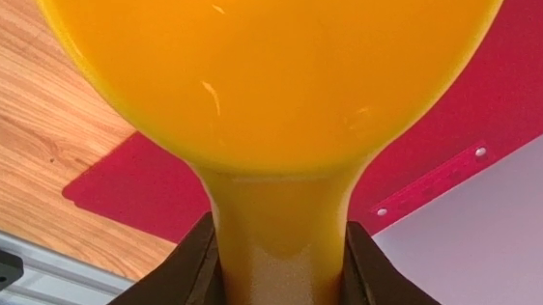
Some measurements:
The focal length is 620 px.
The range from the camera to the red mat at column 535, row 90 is 42.3 cm.
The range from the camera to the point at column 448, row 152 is 45.2 cm.
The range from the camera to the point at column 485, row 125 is 43.9 cm.
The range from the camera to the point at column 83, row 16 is 8.1 cm.
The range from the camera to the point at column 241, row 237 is 10.4 cm.
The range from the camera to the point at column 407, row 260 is 49.8 cm.
